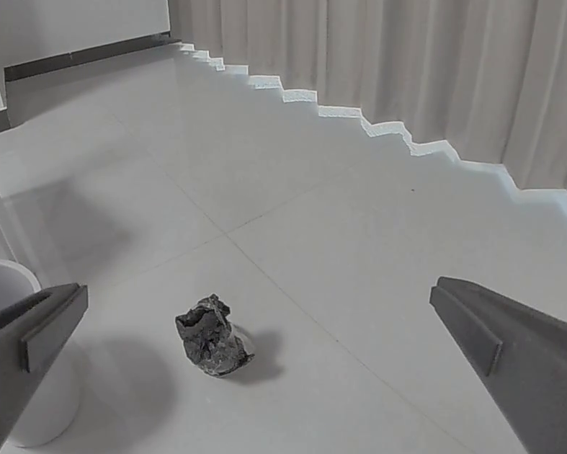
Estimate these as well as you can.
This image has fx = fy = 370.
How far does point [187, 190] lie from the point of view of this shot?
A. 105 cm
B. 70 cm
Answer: A
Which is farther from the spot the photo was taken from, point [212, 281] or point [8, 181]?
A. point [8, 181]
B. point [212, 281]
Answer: A
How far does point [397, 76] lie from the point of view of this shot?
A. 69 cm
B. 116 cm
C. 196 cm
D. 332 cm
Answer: B
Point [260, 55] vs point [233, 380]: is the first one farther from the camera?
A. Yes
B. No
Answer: A
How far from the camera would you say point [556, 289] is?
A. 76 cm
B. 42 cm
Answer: A
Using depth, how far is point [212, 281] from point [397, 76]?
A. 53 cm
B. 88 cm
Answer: B
